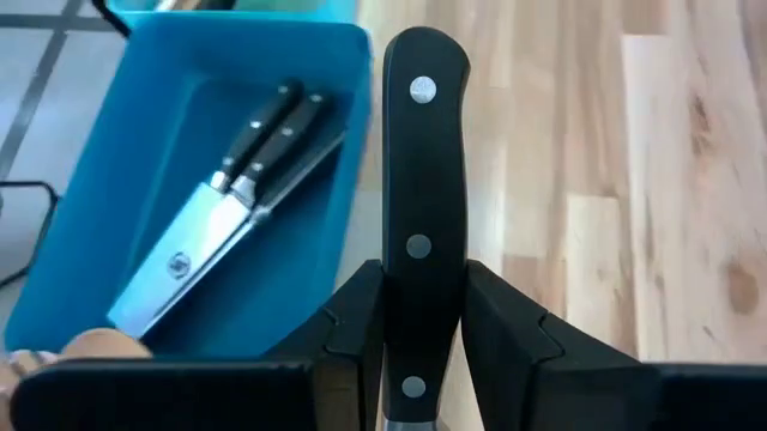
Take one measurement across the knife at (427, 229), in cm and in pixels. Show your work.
Real span ≈ 2.0 cm
Edge pixels: (384, 228), (465, 230)
Span in pixels = sqrt((465 - 384)^2 + (230 - 228)^2) = 81 px
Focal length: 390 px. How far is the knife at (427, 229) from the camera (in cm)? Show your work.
Distance = focal length * real span / span in pixels = 390 * 2.0 / 81 = 9.6 cm
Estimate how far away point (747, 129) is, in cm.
28.5
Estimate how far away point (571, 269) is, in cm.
27.1
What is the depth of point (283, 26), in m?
0.289
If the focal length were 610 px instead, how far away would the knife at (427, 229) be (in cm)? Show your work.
Distance = focal length * real span / span in pixels = 610 * 2.0 / 81 = 15.1 cm
